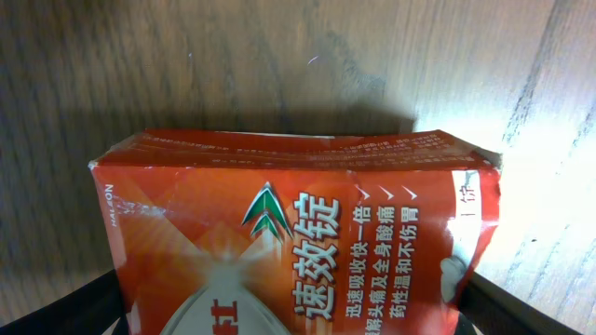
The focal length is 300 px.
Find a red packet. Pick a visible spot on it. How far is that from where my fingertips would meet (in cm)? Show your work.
Where the fingertips would meet: pixel (294, 277), depth ≈ 9.5 cm
Red packet: pixel (284, 234), depth ≈ 6.2 cm
Forward = object depth - fingertip depth = 6.2 - 9.5 = -3.3 cm
Right of the fingertips ≈ -0.2 cm
Down from the fingertips ≈ -2.1 cm
Straight-line distance = sqrt(forward^2 + right^2 + down^2) = sqrt((-3.3)^2 + (-0.2)^2 + (-2.1)^2) = 3.9 cm
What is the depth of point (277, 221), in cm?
6.2
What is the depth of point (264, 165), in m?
0.062
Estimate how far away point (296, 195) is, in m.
0.061
